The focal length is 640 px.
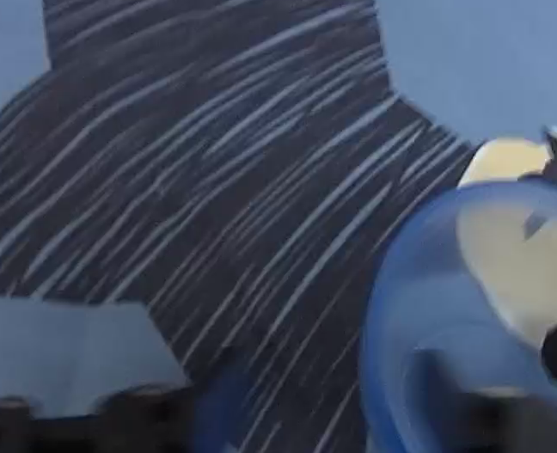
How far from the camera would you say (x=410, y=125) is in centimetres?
22.9

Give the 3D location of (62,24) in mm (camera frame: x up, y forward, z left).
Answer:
(71, 212, 78)

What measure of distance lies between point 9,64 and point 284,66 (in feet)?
0.322

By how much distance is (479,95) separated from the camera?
245mm

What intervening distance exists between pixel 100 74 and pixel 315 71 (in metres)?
0.077

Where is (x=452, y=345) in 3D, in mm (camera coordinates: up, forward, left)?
(-37, 191, -53)

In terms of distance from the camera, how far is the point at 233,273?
0.186 metres

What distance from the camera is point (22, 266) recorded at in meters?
0.171

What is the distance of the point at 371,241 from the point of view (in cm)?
20.2

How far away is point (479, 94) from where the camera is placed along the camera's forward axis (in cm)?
24.6

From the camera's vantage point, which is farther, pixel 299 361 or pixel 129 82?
pixel 129 82

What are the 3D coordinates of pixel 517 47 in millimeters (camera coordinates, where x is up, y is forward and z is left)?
(81, 268, -107)

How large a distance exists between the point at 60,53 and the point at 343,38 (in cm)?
10.7

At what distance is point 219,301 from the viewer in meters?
0.181

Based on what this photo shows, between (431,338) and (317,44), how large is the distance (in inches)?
4.65

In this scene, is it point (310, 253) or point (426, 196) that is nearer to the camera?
point (310, 253)

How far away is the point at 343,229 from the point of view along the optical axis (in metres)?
0.202

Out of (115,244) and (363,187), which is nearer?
(115,244)

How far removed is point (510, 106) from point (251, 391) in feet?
0.521

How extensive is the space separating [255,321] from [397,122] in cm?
9.4

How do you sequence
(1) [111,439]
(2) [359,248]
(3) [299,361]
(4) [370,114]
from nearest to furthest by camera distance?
(1) [111,439]
(3) [299,361]
(2) [359,248]
(4) [370,114]

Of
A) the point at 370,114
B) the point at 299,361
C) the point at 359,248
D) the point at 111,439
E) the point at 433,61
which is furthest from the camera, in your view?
the point at 433,61

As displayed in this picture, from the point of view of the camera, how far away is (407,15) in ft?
0.844
